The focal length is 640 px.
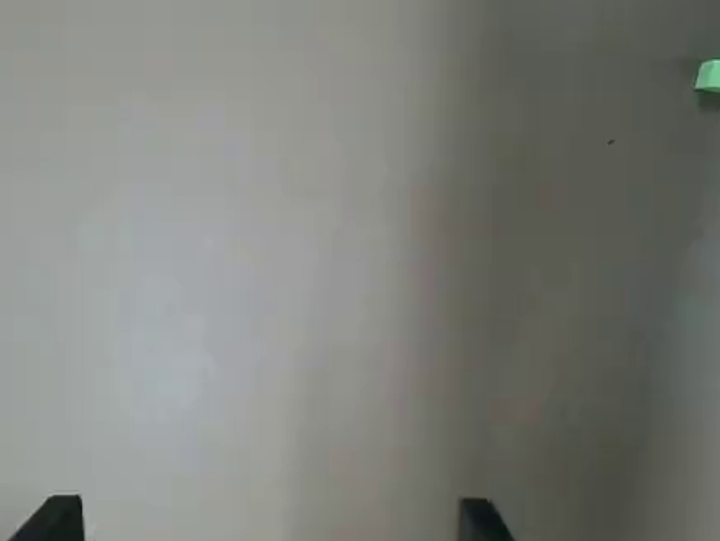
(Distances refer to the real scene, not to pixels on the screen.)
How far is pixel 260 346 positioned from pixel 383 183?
18.5 centimetres

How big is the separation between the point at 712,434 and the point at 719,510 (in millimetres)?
79

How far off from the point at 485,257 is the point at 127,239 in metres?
0.322

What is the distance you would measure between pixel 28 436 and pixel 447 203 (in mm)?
455

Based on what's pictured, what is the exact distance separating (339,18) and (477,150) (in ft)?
0.531

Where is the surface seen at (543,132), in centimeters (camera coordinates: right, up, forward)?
(15.6, 11.8, 56.5)

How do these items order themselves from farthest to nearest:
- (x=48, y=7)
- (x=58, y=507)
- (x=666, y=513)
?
(x=666, y=513) > (x=48, y=7) > (x=58, y=507)

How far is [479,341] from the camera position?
59.0 centimetres

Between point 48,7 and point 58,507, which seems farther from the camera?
point 48,7

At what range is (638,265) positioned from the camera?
58.3 centimetres

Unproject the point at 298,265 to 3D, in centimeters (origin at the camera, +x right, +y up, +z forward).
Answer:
(-5.6, 0.4, 57.4)

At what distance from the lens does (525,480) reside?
0.610 metres

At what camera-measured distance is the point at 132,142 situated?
1.819 feet

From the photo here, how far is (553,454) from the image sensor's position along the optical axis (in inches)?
23.89

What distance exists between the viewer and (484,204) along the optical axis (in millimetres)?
572

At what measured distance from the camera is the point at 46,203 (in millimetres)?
558

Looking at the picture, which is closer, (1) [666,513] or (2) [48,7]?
(2) [48,7]

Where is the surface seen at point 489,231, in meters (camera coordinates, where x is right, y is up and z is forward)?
(0.113, 0.034, 0.576)

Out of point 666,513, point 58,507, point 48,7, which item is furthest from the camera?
point 666,513

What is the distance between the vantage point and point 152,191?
0.561 meters

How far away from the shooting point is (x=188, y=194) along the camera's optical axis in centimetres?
56.2

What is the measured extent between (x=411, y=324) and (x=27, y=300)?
35.7 centimetres
